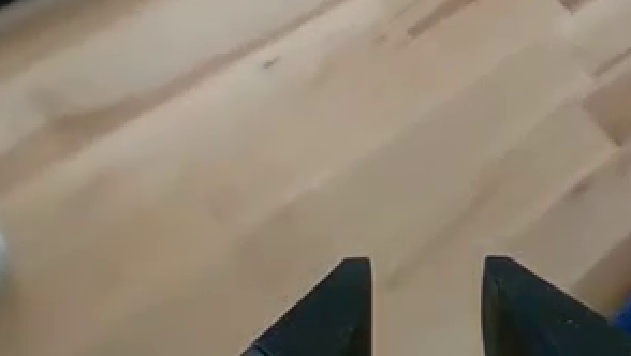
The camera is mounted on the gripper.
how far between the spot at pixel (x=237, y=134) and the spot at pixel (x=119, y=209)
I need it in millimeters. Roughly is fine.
77 mm.
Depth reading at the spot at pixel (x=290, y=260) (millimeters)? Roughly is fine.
384 mm.
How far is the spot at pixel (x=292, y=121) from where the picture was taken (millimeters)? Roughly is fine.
411 mm.
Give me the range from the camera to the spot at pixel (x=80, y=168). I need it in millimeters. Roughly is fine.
384 mm.
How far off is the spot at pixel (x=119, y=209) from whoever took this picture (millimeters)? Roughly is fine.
379 mm.
